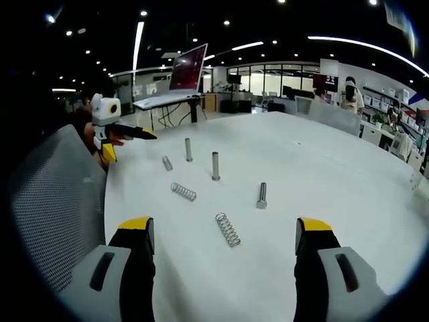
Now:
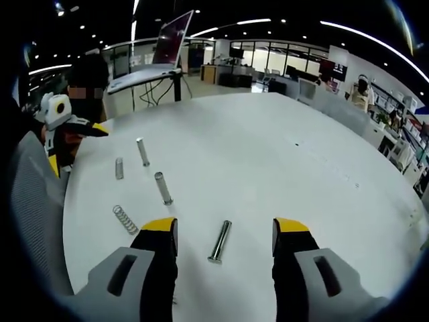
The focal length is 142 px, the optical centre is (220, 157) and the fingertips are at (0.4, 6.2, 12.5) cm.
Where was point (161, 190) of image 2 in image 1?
[213, 167]
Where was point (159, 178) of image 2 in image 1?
[215, 155]
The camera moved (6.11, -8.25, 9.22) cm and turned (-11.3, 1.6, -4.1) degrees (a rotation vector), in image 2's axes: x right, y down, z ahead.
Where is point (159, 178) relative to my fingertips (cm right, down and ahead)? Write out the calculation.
Same point in image 1: (215, 155)
Lens distortion: too large to triangulate
Depth by eye ≈ 16.2 cm
Right of the camera ≈ -7.4 cm
Down from the camera ≈ 2.6 cm
Offset = (right, down, depth) - fingertips = (-7.4, 2.6, 16.2) - (0.4, 6.2, 12.5) = (-7.8, -3.6, 3.7) cm
Would closing now pinch that exact spot? no
